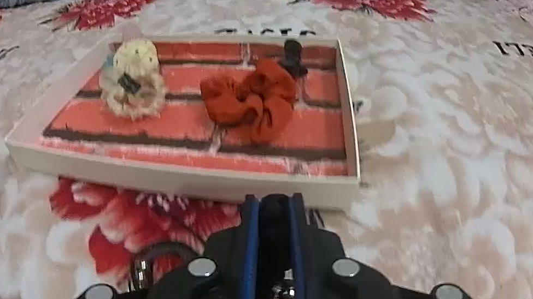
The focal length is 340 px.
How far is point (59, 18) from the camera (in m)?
0.66
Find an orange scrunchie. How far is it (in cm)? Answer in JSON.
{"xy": [263, 100], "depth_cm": 31.6}
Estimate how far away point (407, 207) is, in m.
0.25
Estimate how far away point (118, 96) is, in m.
0.34
